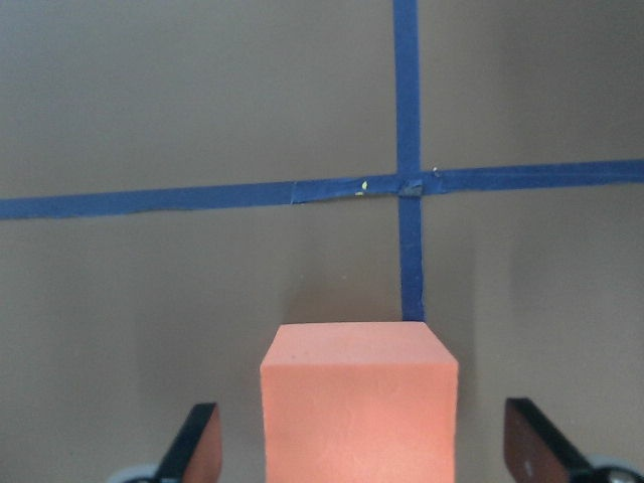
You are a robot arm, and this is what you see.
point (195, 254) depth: 20.3 cm.
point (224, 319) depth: 20.4 cm.
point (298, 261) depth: 20.1 cm.
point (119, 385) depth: 20.7 cm.
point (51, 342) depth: 20.7 cm.
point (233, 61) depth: 19.8 cm.
